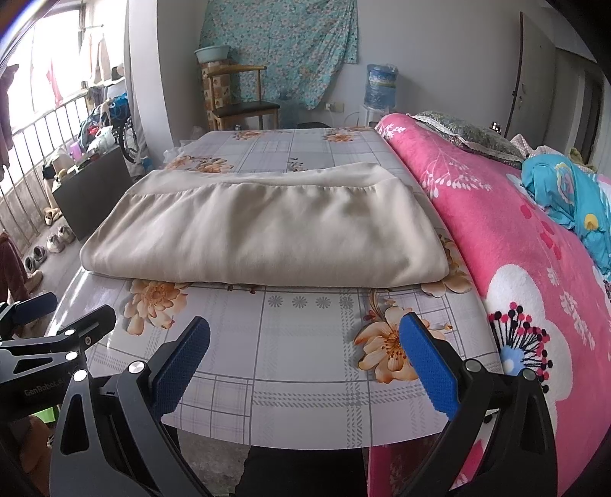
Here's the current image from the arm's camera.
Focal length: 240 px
measured depth of the surface at (308, 101)	171.9 centimetres
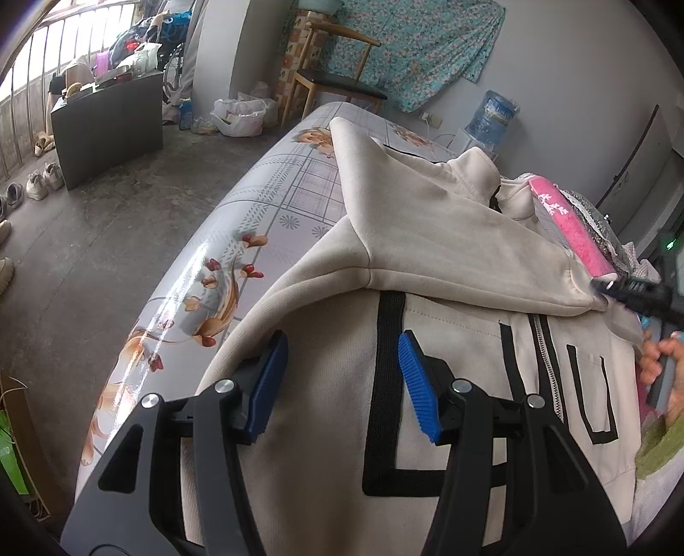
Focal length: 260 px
measured depth of the surface at (284, 102)	136.6 centimetres
